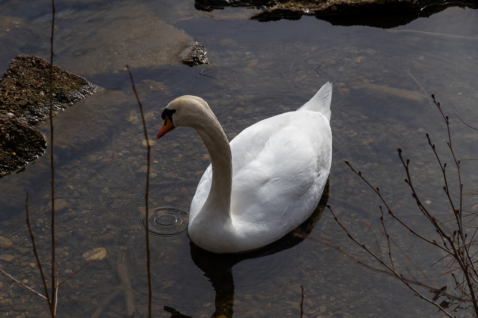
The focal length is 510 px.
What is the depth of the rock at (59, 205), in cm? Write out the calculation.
Edge pixels: (48, 206), (68, 204)
True size ~ 25.7 cm
Apparent size = sqrt((68 - 48)**2 + (206 - 204)**2) = 20 px
Depth = focal length * true size / apparent size = 510 * 25.7 / 20 = 655.4 cm
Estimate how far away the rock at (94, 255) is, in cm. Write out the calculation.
Edge pixels: (82, 256), (106, 253)
True size ~ 27.9 cm
Apparent size = sqrt((106 - 82)**2 + (256 - 253)**2) = 24 px
Depth = focal length * true size / apparent size = 510 * 27.9 / 24 = 592.9 cm
